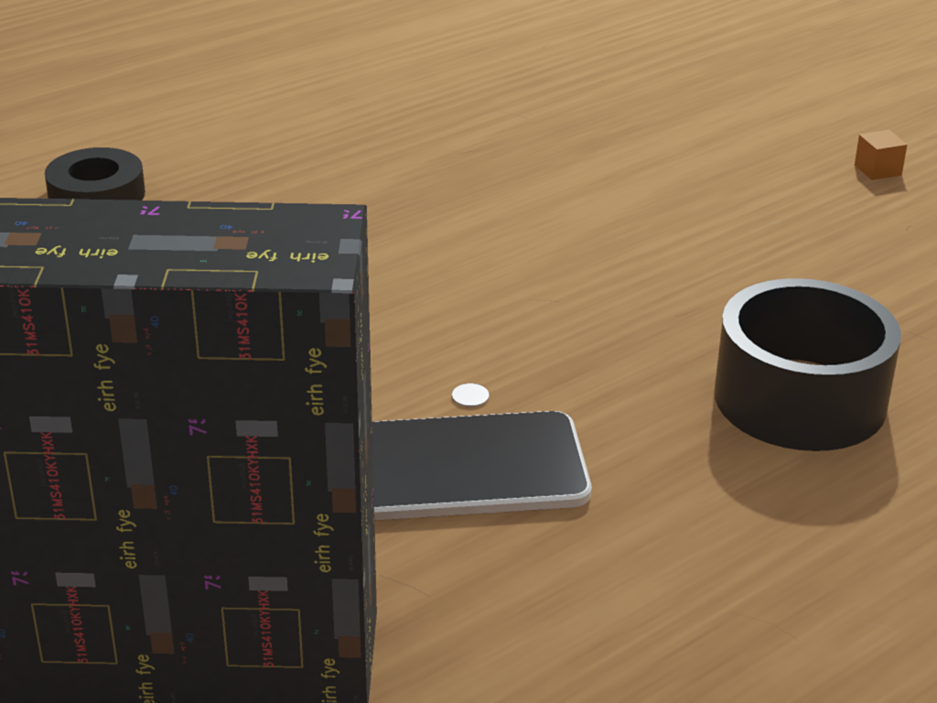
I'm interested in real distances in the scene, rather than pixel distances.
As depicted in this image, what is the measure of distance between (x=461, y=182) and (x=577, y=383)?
238mm

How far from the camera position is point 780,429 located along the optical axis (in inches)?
33.41

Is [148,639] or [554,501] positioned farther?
[554,501]

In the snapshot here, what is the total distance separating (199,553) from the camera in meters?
0.644

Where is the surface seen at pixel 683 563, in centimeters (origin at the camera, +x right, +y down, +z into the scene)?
(10.1, 10.0, 77.8)

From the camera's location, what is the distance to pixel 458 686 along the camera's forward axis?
2.329 feet

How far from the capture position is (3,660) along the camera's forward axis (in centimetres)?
67.8

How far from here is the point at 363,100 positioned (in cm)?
119.1

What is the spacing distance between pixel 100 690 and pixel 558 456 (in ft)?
0.855

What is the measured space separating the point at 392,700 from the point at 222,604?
0.092 m

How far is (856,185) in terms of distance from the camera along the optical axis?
43.02 inches

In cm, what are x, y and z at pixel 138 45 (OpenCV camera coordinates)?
(-25.3, -23.4, 126.7)

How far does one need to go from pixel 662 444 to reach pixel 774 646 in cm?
15.2

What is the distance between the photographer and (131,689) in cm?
68.6

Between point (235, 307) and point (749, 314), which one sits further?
point (749, 314)

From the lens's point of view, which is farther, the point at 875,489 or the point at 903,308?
the point at 903,308

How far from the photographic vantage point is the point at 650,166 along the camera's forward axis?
111.2 centimetres
